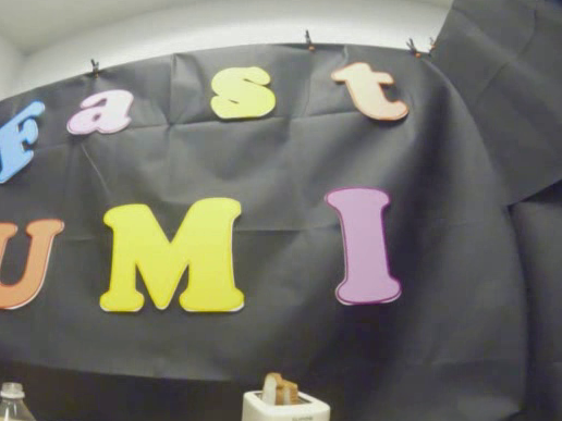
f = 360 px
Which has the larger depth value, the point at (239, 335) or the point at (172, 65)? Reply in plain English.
The farther one is the point at (172, 65).
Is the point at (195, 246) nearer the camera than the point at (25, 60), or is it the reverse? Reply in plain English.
The point at (195, 246), I think.
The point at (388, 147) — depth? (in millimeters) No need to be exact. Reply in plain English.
Approximately 949 millimetres.
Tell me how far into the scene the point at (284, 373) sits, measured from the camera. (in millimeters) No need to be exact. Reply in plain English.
Estimated at 688 millimetres.
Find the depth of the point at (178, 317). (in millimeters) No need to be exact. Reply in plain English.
Maybe 720 millimetres.
